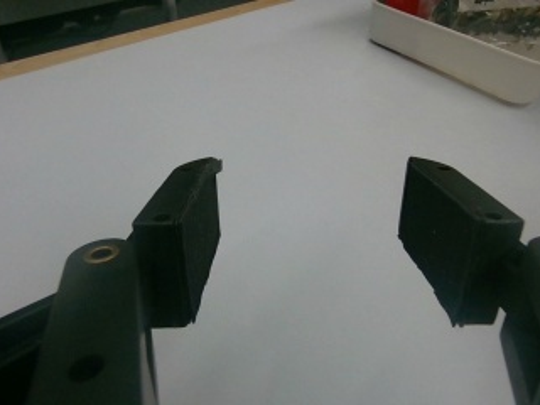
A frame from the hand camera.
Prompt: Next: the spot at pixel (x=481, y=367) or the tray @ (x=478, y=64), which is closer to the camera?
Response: the spot at pixel (x=481, y=367)

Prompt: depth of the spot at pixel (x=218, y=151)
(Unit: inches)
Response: 11.9 in

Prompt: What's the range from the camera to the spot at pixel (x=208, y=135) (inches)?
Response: 12.4 in

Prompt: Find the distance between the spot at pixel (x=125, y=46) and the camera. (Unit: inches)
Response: 16.7 in

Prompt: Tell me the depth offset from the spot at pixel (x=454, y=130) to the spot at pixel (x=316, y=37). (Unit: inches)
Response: 5.1 in

